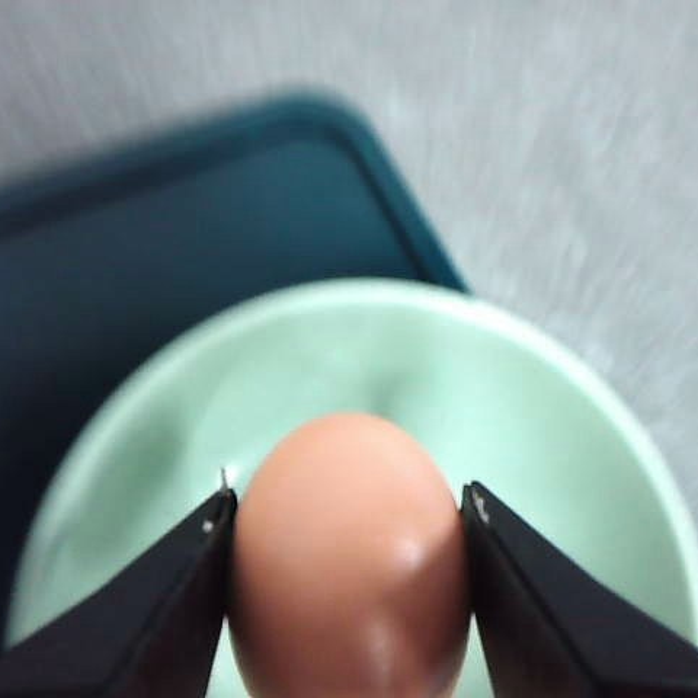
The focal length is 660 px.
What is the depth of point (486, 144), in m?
0.242
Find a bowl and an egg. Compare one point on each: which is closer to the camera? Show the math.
Bowl: pixel (569, 438), depth ≈ 16.0 cm
Egg: pixel (351, 559), depth ≈ 10.3 cm
Compare the depths: 10.3 < 16.0
Answer: egg
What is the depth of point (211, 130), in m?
0.212
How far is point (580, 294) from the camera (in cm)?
23.2
